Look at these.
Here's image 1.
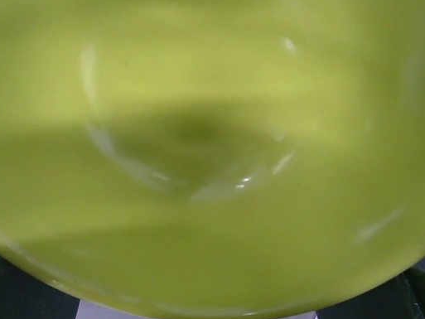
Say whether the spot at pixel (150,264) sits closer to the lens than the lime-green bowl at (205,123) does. Yep
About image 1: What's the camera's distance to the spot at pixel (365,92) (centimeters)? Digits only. 8.9
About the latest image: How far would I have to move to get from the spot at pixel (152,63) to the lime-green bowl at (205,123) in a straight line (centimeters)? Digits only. 2.5
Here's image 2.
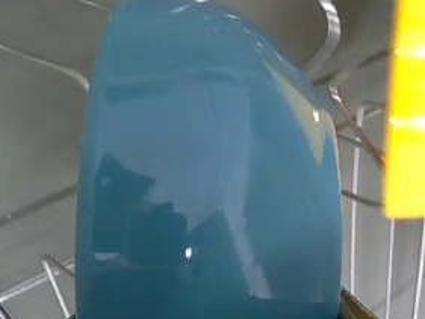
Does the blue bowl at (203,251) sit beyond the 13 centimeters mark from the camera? Nope
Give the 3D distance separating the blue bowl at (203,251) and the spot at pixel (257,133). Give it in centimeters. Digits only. 2.1
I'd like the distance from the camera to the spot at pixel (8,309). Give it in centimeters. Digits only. 24.4
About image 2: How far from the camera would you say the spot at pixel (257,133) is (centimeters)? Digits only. 9.6
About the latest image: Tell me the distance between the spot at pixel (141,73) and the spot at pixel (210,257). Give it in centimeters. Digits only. 3.0
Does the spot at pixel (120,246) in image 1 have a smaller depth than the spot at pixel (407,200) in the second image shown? Yep
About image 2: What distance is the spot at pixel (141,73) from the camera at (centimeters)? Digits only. 9.3
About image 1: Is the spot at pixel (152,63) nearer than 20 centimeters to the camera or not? Yep
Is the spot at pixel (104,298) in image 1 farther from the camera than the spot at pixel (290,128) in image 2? Nope
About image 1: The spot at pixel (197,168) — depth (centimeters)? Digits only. 10.3
